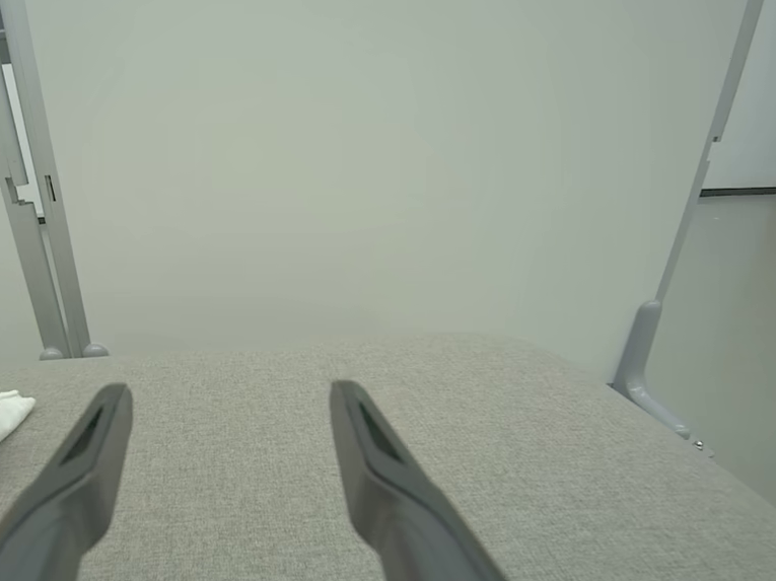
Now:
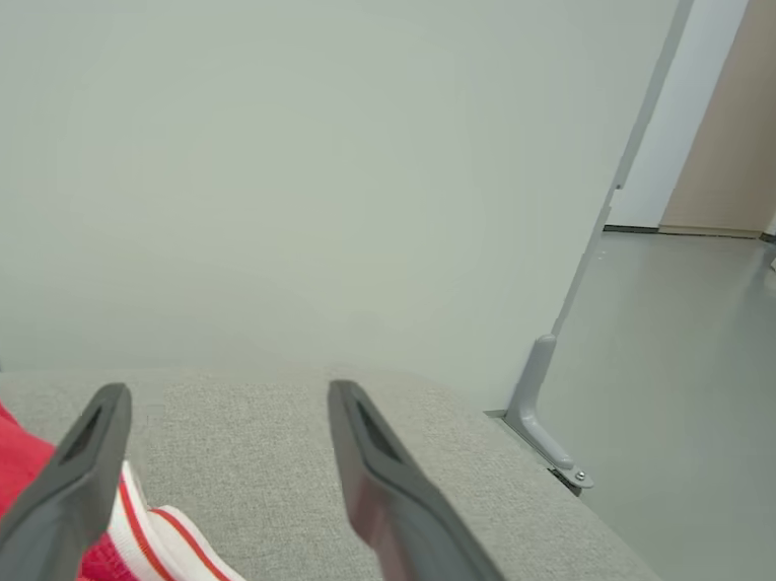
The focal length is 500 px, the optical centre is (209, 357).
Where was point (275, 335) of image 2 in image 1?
[361, 316]
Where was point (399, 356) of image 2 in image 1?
[490, 330]
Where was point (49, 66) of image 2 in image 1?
[143, 88]
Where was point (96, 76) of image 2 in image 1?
[184, 92]
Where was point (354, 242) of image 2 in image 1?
[435, 220]
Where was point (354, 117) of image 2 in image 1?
[427, 98]
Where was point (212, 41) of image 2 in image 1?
[286, 46]
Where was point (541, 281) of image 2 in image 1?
[638, 243]
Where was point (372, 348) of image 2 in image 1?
[461, 323]
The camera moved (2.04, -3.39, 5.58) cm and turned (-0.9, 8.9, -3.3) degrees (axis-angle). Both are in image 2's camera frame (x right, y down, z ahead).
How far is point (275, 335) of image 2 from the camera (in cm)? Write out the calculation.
In image 1: (361, 316)
Lens distortion: small
Without the rotation = (361, 316) rotated by (0.9, -8.9, 3.3) degrees = (282, 316)
Parallax in y = 316 - 335 = -19 px
Pixels from centre = 316 - 357 = -41 px
Depth = (focal length · move down - pixels from centre · move ahead) / parallax = (500 · (-3.39) - (-41) · 5.58) / (-19) = (-1695 - (-228.78)) / (-19) = -1466.22 / (-19) = 77.2 cm
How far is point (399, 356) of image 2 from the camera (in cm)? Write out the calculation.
In image 1: (490, 330)
Lens distortion: small
Without the rotation = (490, 330) rotated by (0.9, -8.9, 3.3) degrees = (397, 337)
Parallax in y = 337 - 356 = -19 px
Pixels from centre = 337 - 357 = -20 px
Depth = (focal length · move down - pixels from centre · move ahead) / parallax = (500 · (-3.39) - (-20) · 5.58) / (-19) = (-1695 - (-111.6)) / (-19) = -1583.4 / (-19) = 83.3 cm
